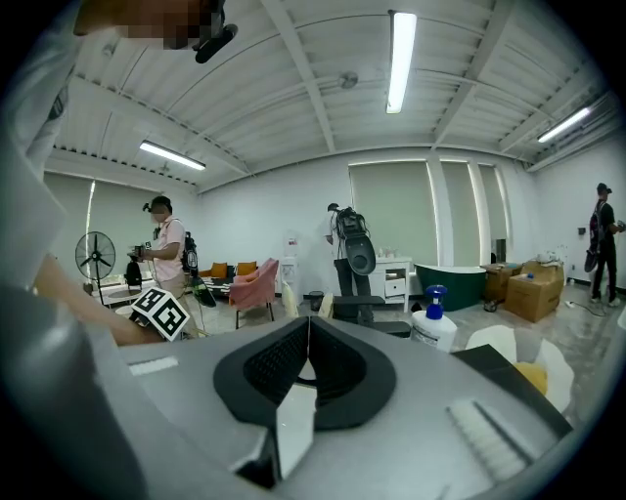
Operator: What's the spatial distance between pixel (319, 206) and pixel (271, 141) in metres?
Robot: 1.42 metres
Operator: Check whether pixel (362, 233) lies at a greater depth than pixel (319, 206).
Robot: no
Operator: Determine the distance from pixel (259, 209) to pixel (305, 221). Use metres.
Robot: 1.05 metres
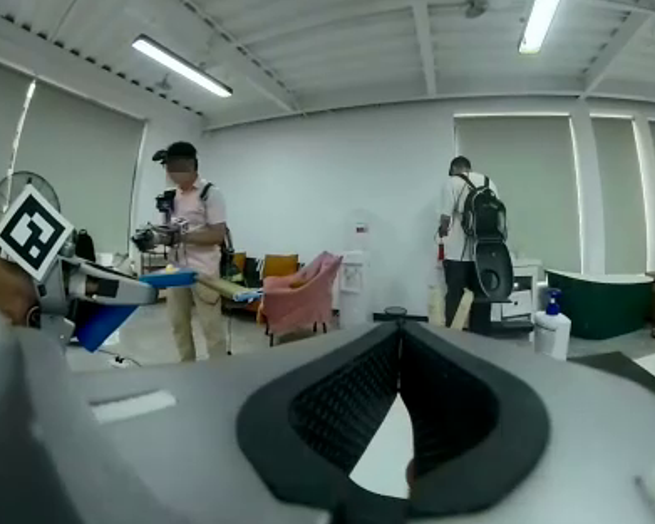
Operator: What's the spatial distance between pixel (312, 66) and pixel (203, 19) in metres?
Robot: 1.18 metres
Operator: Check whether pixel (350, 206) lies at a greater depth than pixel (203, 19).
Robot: yes
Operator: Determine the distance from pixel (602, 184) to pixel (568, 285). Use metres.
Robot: 1.47 metres
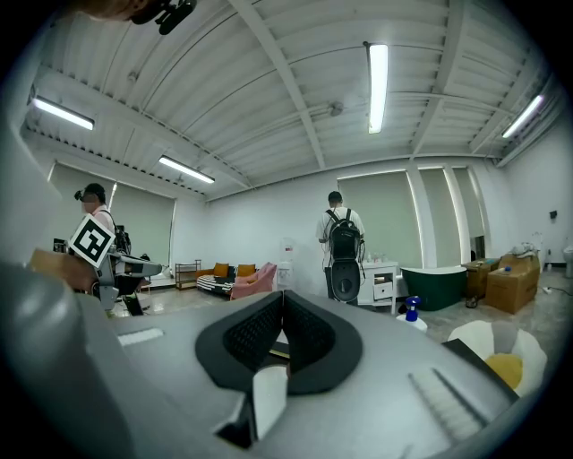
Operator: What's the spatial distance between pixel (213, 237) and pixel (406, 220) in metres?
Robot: 4.77 metres
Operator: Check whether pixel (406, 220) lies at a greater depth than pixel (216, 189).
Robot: no
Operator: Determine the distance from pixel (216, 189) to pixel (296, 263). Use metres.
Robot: 3.09 metres
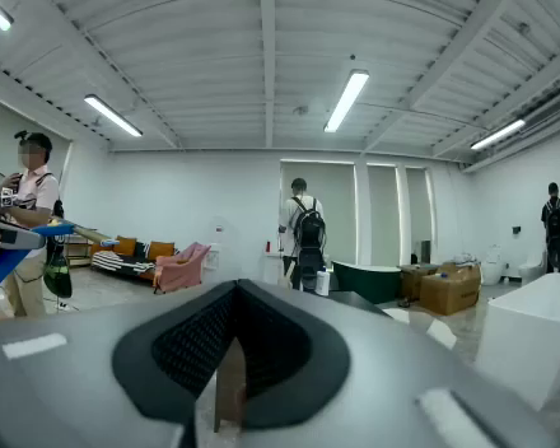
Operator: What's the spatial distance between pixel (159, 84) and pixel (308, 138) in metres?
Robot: 2.64 metres
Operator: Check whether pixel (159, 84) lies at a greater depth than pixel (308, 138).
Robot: no
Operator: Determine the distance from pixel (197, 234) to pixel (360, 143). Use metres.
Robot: 3.53 metres
